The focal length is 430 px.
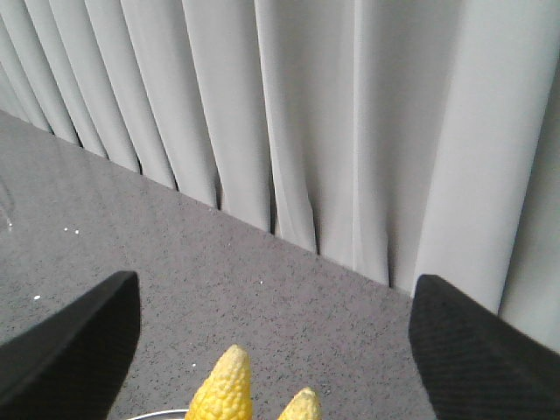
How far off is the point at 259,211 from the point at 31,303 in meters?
0.355

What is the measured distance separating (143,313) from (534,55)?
1.732 feet

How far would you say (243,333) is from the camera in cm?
54.3

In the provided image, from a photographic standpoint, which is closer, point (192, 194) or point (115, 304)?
point (115, 304)

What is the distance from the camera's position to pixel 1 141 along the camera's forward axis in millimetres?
1146

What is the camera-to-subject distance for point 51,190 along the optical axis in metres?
0.898

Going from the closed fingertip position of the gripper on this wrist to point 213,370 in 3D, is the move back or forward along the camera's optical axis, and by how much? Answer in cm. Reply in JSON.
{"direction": "forward", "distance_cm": 15.2}

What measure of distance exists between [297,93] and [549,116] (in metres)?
0.265

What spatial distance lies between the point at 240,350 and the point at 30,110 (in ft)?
3.738

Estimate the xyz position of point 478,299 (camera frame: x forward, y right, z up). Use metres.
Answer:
(0.485, 0.220, -0.114)

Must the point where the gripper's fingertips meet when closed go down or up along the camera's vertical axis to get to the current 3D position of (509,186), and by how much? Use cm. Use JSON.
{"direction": "up", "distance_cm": 3.9}

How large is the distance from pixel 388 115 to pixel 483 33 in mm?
125

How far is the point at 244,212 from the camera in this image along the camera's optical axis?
725 millimetres

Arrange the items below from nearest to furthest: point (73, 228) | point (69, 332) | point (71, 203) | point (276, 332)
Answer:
point (69, 332)
point (276, 332)
point (73, 228)
point (71, 203)

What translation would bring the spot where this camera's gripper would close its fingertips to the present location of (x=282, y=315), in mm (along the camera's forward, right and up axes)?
(441, 3, -123)

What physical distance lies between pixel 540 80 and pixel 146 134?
636mm

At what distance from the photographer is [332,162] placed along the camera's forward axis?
55.5 centimetres

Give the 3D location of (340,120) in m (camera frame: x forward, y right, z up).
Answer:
(0.513, 0.072, 0.091)

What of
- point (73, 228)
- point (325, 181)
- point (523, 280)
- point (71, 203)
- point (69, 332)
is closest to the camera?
point (69, 332)

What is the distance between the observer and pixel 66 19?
2.484ft

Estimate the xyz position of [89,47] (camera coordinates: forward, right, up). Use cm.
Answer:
(76.1, -33.2, 26.2)

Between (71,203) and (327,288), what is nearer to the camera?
(327,288)

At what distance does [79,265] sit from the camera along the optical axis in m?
0.687

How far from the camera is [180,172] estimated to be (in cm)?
79.4

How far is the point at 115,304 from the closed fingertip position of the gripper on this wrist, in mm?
44

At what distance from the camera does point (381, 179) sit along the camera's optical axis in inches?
19.53
